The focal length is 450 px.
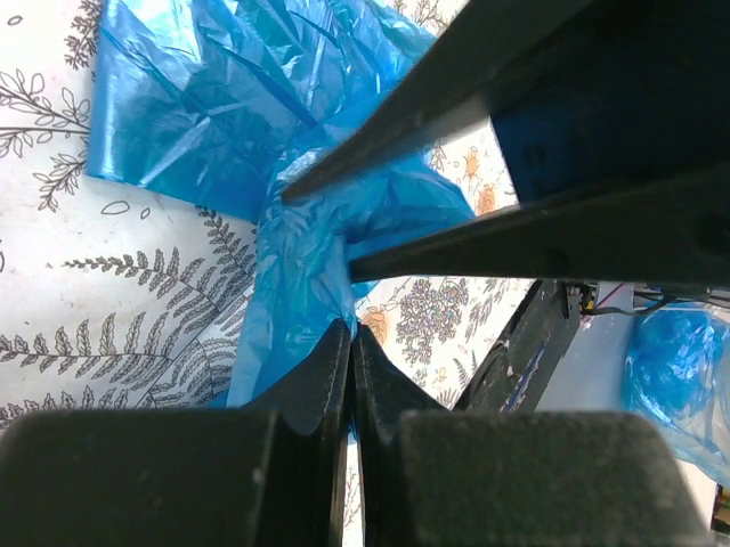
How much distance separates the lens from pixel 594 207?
3.58 inches

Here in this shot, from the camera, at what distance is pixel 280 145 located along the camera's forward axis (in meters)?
0.176

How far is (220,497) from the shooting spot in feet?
0.097

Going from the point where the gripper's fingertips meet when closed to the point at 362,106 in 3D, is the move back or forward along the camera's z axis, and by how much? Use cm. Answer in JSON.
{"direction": "forward", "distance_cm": 3.9}

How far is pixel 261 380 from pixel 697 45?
137 millimetres

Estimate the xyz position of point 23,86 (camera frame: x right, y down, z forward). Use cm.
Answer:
(-9.0, -5.2, 12.0)

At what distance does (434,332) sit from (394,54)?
6.67 inches

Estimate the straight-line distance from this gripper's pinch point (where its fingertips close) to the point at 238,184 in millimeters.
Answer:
70

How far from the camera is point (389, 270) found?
13.2 centimetres

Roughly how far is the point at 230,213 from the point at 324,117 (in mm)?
57

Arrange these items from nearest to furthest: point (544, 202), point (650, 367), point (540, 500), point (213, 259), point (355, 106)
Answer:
point (540, 500), point (544, 202), point (213, 259), point (355, 106), point (650, 367)

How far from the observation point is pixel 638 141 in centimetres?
9.6

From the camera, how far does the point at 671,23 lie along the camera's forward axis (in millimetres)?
79

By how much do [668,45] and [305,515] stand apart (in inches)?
3.89

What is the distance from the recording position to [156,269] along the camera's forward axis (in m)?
0.154

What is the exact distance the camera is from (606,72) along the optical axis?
9.5cm

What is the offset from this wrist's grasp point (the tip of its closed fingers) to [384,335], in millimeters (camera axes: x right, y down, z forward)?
(18, 15, 108)

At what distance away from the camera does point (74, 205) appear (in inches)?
5.21

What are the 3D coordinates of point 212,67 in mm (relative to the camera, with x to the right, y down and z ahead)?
(-49, -72, 152)

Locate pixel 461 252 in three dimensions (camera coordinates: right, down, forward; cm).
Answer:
(2.8, -0.7, 11.8)

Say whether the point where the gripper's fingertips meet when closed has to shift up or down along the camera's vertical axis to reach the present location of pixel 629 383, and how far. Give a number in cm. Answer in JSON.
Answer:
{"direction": "down", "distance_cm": 17.4}

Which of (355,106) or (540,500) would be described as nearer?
(540,500)

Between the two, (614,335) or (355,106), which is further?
(614,335)

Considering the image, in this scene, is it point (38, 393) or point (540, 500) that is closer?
point (540, 500)

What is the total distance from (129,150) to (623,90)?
0.134 meters

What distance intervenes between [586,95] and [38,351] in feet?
0.534

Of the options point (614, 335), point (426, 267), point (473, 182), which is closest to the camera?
point (426, 267)
